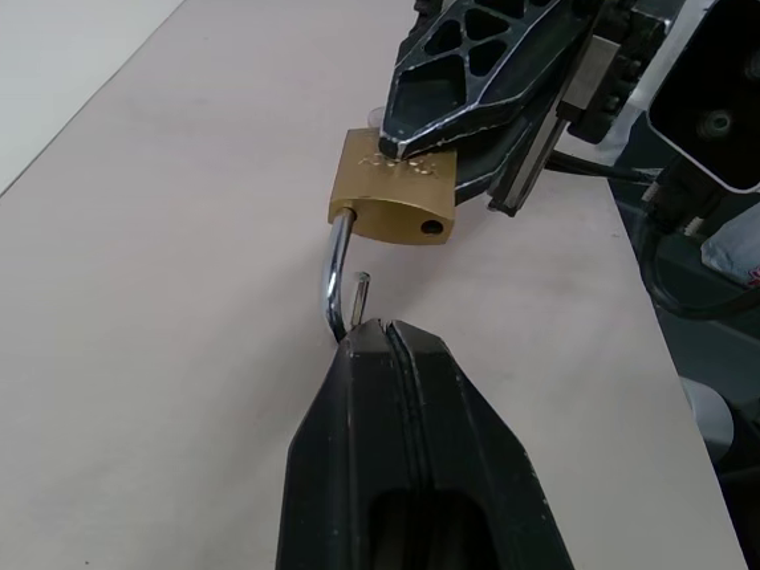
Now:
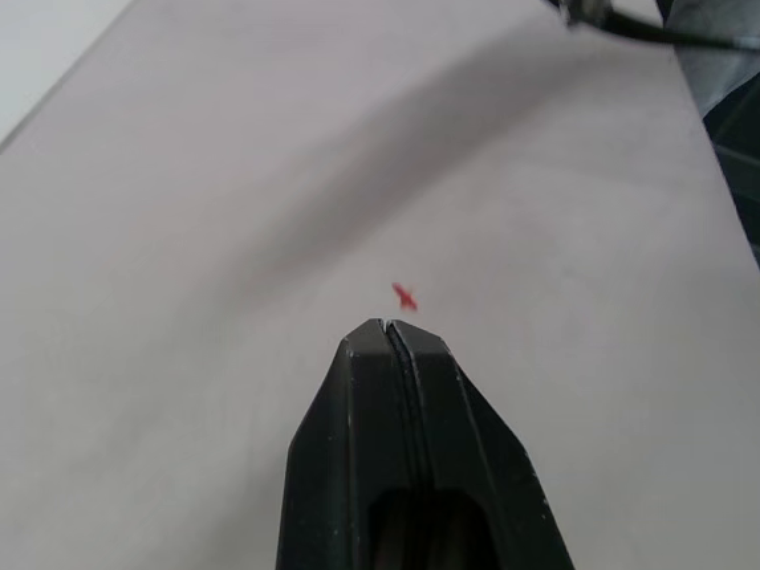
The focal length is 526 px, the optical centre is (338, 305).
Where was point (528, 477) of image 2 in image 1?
on the gripper
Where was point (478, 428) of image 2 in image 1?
on the gripper
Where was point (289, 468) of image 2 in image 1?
on the gripper
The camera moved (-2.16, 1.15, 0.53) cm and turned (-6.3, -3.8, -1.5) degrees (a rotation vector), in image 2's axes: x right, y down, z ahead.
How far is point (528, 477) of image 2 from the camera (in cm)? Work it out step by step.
In image 1: it moves with the camera, so can't triangulate
Estimated depth ≈ 6.3 cm
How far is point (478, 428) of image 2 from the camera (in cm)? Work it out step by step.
In image 1: it moves with the camera, so can't triangulate
Estimated depth ≈ 6.7 cm
